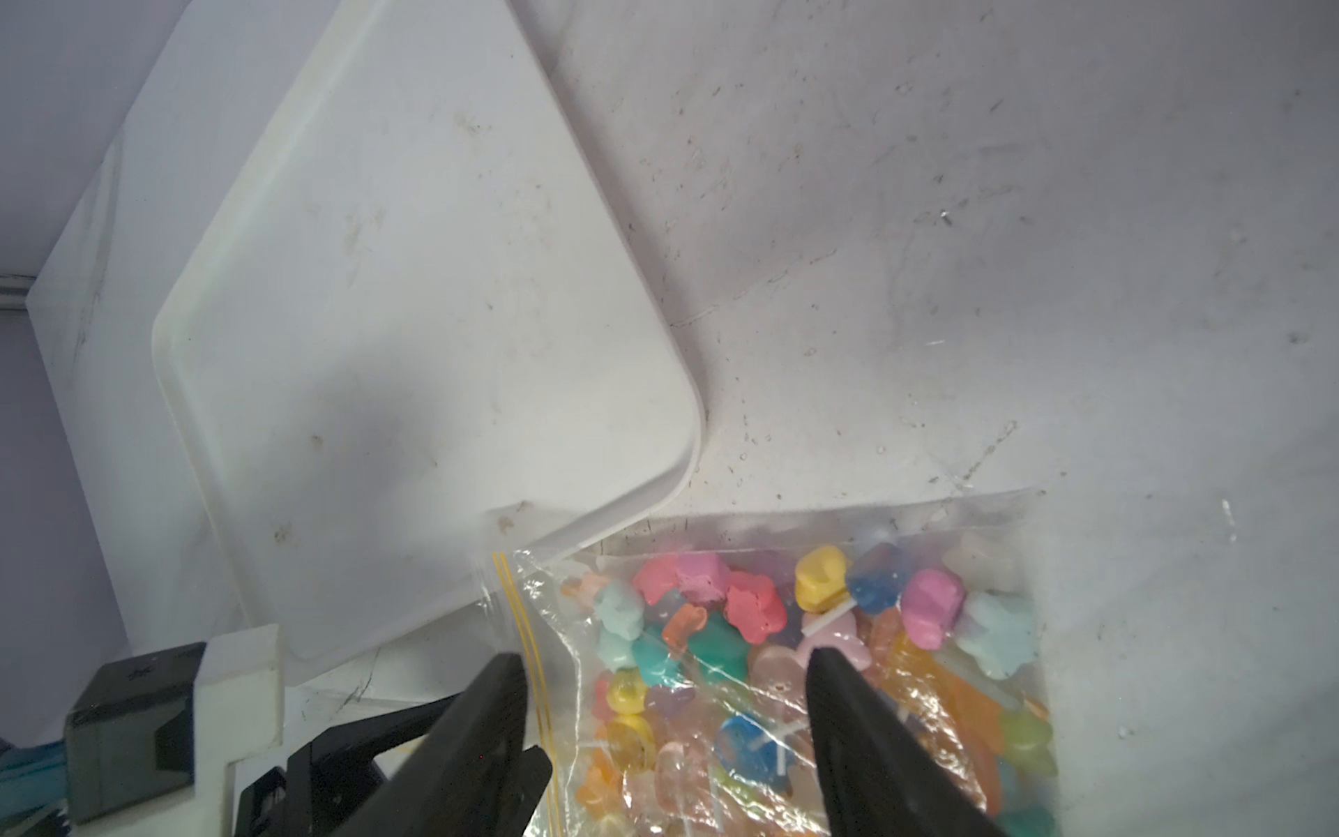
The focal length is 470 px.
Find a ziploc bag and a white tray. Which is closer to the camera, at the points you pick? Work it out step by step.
Ziploc bag: pixel (690, 629), depth ≈ 18.6 cm
White tray: pixel (425, 379), depth ≈ 24.9 cm
Compare the depths: 18.6 < 24.9
Closer: ziploc bag
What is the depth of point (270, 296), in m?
0.30
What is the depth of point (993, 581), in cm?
15.4
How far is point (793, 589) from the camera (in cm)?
17.0
